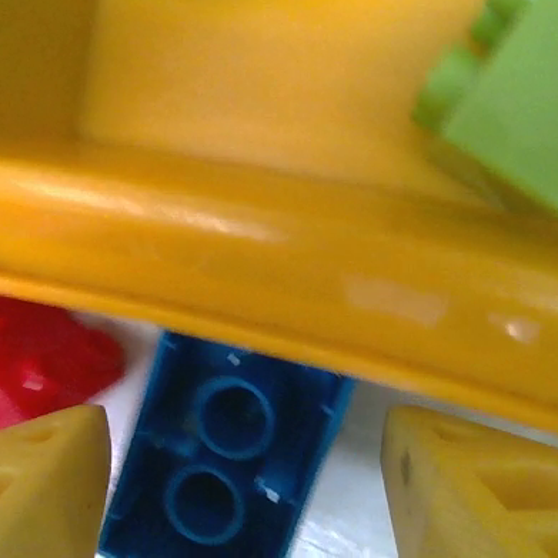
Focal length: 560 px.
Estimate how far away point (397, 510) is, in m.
0.086
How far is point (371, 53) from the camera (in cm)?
9.8
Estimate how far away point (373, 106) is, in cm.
9.7
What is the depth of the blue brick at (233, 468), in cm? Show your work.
True size ~ 3.0 cm
Edges: (131, 438), (310, 492)
Size in pixels = sqrt((310 - 131)**2 + (492 - 438)**2) = 187 px
Distance from the camera = focal length * true size / size in pixels = 560 * 3.0 / 187 = 9.0 cm
